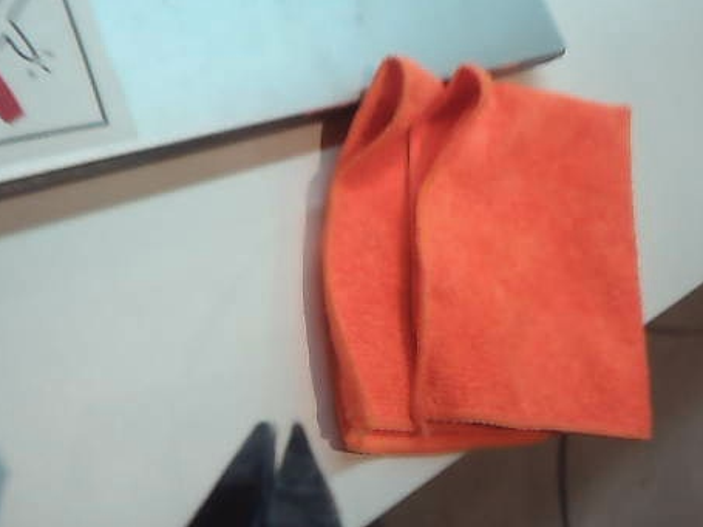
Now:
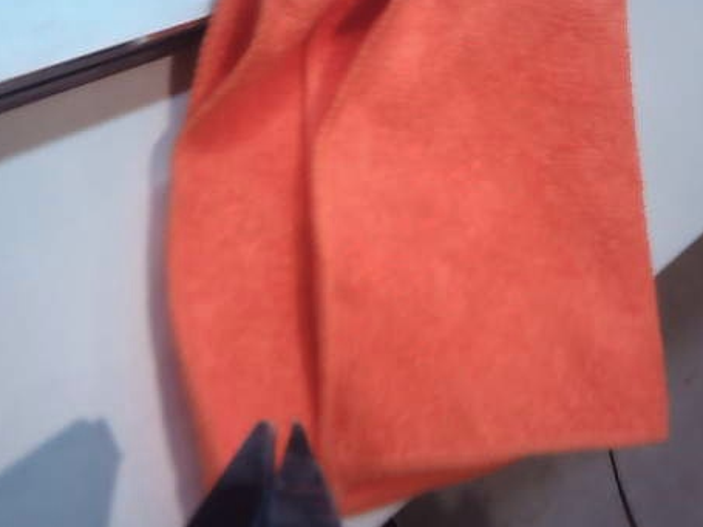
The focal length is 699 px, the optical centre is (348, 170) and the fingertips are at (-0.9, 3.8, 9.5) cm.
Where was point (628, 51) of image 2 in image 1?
[630, 158]
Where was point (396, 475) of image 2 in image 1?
[465, 424]
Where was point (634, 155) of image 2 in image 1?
[632, 232]
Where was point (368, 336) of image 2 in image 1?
[452, 324]
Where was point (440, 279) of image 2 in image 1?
[498, 295]
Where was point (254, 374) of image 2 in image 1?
[372, 342]
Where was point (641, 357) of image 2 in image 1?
[633, 376]
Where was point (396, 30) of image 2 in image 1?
[471, 123]
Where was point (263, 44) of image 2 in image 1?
[397, 122]
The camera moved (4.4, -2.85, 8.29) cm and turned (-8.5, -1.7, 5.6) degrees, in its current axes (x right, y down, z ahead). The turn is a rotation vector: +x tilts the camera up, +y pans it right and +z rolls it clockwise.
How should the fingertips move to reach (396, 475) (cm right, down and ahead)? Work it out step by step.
Match in image 1: (465, 424)
Lens distortion: small
Corrected for the turn = (465, 424) rotated by (8.5, 1.7, -5.6) degrees = (500, 300)
Disparity in y = 300 − 475 = -175 px
Pixels from centre = 300 − 170 = 130 px
Depth = (focal length × move down − pixels from centre × move ahead) / disparity = (699 × (-2.85) − 130 × 8.29) / (-175) = (-1992.15 − 1077.7) / (-175) = -3069.85 / (-175) = 17.5 cm
Right of the camera = (x − centre x) × depth / focal length = (396 − 348) × 17.5 / 699 = 1.2 cm
Down from the camera = (y − centre y) × depth / focal length = (475 − 170) × 17.5 / 699 = 7.6 cm
From the fingertips = (right, down, depth) − fingertips = (1.2, 7.6, 17.5) − (-0.9, 3.8, 9.5) = (2.1, 3.8, 8.0) cm
Would the fingertips close on that exact spot? no
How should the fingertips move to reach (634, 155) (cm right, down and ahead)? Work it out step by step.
Match in image 1: (632, 232)
Lens distortion: small
Corrected for the turn = (632, 232) rotated by (8.5, 1.7, -5.6) degrees = (656, 99)
Disparity in y = 99 − 155 = -56 px
Pixels from centre = 99 − 170 = -71 px
Depth = (focal length × move down − pixels from centre × move ahead) / disparity = (699 × (-2.85) − (-71) × 8.29) / (-56) = (-1992.15 − (-588.59)) / (-56) = -1403.56 / (-56) = 25.1 cm
Right of the camera = (x − centre x) × depth / focal length = (634 − 348) × 25.1 / 699 = 10.3 cm
Down from the camera = (y − centre y) × depth / focal length = (155 − 170) × 25.1 / 699 = -0.5 cm
From the fingertips = (right, down, depth) − fingertips = (10.3, -0.5, 25.1) − (-0.9, 3.8, 9.5) = (11.2, -4.3, 15.6) cm
Would the fingertips close on that exact spot? no
